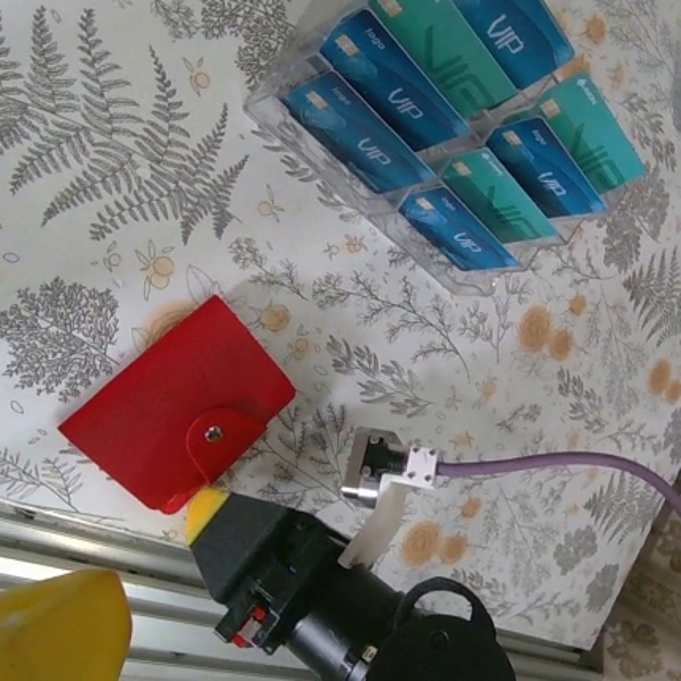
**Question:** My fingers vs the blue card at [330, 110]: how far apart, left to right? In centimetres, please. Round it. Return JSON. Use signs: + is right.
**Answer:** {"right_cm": -5}

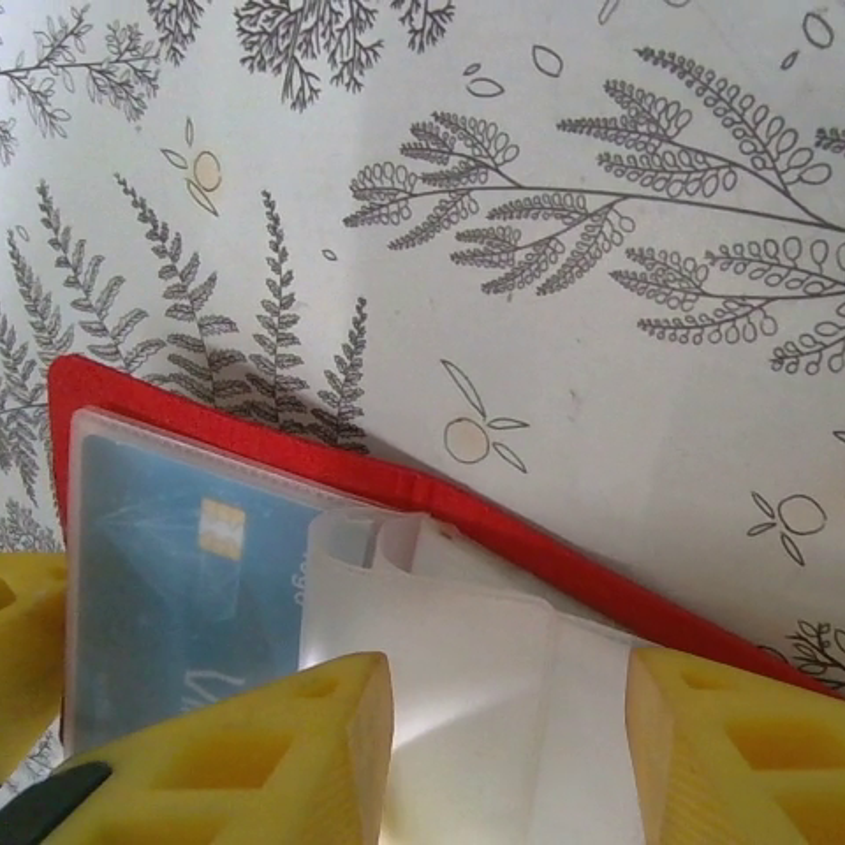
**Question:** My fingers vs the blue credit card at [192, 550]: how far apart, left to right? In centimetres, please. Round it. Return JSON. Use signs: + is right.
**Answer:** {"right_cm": -6}

